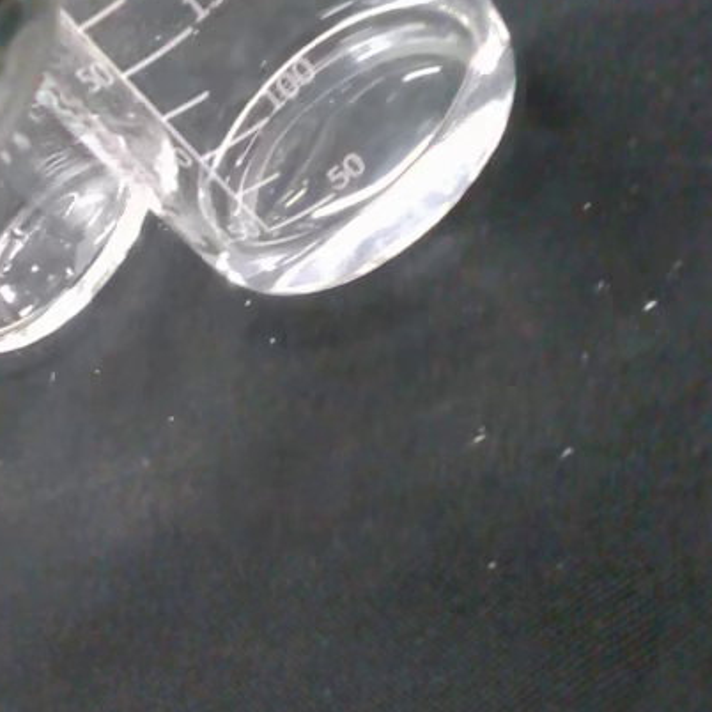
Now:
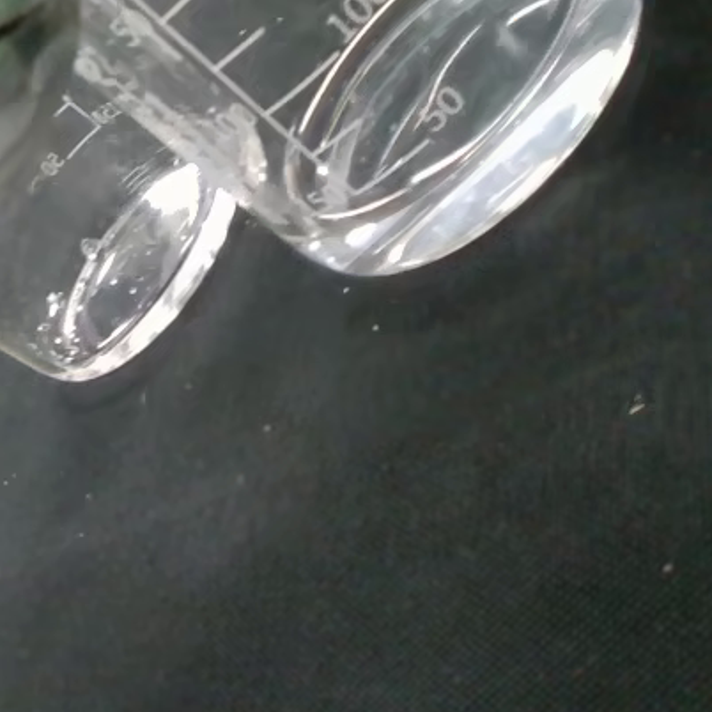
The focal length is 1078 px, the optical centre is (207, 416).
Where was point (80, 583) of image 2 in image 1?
out of view
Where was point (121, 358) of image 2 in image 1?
[32, 337]
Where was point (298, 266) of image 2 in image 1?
[204, 274]
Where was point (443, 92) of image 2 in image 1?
[344, 149]
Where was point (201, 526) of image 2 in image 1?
[107, 500]
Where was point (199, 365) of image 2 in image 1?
[108, 353]
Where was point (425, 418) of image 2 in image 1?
[311, 426]
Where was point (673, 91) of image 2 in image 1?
[530, 175]
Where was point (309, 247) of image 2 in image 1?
[218, 263]
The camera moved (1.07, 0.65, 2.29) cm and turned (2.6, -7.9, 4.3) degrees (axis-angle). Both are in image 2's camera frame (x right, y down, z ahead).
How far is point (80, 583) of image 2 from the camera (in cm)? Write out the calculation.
Match in image 1: out of view, so can't triangulate
Depth by eye ~ 18.2 cm
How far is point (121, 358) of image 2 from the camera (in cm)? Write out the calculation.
Match in image 1: (32, 337)
Lens distortion: small
Corrected for the turn = (32, 337) rotated by (-2.6, 7.9, -4.3) degrees = (179, 394)
Disparity in x = 179 - 121 = 58 px
Pixels from centre = 179 - 207 = -28 px
Depth = (focal length * move right - pixels from centre * move ahead) / disparity = (1078 * 1.07 - (-28) * 2.29) / 58 = (1153.46 - (-64.12)) / 58 = 1217.58 / 58 = 21.0 cm
